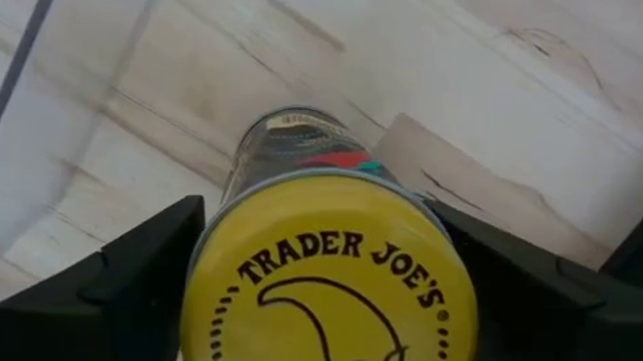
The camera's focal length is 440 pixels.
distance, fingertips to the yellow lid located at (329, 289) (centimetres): 4.2
